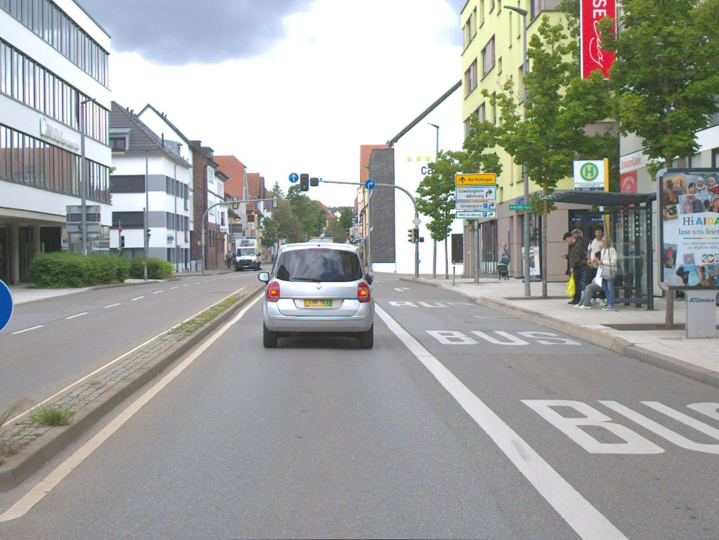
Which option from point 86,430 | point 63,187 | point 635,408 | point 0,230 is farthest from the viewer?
point 63,187

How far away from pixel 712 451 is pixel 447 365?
822 cm

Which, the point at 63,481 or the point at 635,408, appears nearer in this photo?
the point at 63,481

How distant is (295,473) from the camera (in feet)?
34.4

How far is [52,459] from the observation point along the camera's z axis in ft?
33.8

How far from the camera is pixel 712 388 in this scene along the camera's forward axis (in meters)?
17.2

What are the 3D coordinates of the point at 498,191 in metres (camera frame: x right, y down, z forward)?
(5.38, -3.03, 59.73)

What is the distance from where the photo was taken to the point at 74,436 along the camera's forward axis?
11.3 metres

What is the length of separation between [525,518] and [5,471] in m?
3.25

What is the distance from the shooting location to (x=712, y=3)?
85.0 ft

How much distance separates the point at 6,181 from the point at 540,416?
52562mm

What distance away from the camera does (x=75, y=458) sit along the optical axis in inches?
427

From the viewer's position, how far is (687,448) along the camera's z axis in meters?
12.0

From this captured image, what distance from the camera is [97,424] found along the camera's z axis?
1234 centimetres

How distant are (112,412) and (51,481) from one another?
138 inches

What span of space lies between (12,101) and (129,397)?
53.0 m

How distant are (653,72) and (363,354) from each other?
7.92 m

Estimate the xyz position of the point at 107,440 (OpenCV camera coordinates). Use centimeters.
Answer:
(-195, 131, 1188)

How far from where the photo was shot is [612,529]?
8.52 m

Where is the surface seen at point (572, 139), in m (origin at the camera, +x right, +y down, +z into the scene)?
(5.52, -3.35, 39.88)

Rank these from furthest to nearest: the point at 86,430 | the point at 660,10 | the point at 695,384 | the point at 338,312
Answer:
the point at 660,10, the point at 338,312, the point at 695,384, the point at 86,430

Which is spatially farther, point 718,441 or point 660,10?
point 660,10

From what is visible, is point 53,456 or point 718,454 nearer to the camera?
point 53,456
